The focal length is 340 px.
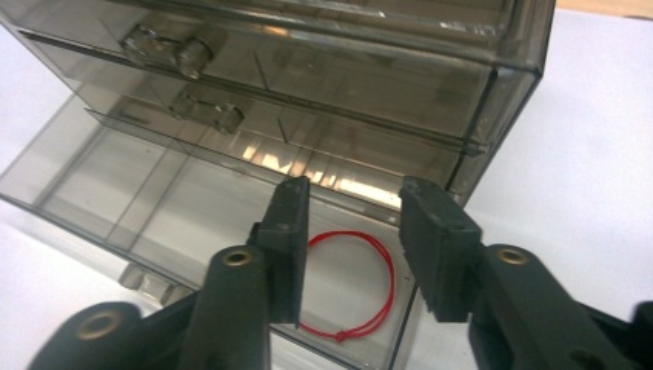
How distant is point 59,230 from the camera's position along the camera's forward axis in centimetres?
19.3

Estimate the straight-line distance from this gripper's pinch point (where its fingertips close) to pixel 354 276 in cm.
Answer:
5.9

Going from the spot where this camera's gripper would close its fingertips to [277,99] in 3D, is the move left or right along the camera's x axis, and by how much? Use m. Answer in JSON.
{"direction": "left", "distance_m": 0.027}

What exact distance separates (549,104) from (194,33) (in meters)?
0.190

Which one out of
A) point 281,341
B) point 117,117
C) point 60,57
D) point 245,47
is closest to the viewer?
point 245,47

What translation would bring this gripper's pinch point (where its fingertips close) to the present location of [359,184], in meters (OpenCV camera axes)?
(0.009, -0.007, 0.063)

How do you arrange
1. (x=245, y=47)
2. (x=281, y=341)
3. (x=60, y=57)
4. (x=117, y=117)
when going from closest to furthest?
(x=245, y=47)
(x=281, y=341)
(x=60, y=57)
(x=117, y=117)

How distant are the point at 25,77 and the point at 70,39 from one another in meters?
0.164

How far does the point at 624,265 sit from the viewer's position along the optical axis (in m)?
0.147

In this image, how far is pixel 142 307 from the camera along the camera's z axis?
0.165 metres

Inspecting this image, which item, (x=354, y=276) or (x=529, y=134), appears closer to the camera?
(x=354, y=276)

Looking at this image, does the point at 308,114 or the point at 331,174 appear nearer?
the point at 308,114

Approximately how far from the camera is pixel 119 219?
0.189 metres

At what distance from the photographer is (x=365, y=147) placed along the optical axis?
130 mm

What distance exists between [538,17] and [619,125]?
144 mm

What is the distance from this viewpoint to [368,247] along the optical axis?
6.45 inches

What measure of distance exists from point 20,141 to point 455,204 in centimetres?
28.9

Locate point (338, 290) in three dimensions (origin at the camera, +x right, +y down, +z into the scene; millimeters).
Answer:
(6, 49, 156)

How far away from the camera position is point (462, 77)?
3.32 inches

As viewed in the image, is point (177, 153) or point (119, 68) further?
point (177, 153)

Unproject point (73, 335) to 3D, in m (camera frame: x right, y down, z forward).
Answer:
(-0.040, 0.024, 0.052)

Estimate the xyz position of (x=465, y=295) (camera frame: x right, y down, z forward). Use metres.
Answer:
(0.031, 0.024, 0.073)

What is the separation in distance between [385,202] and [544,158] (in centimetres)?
8.8

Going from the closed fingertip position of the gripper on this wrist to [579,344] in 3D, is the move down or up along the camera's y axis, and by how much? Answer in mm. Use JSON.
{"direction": "down", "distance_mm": 17}

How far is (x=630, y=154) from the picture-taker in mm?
171

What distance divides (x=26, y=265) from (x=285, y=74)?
0.612ft

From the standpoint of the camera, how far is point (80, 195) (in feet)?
0.661
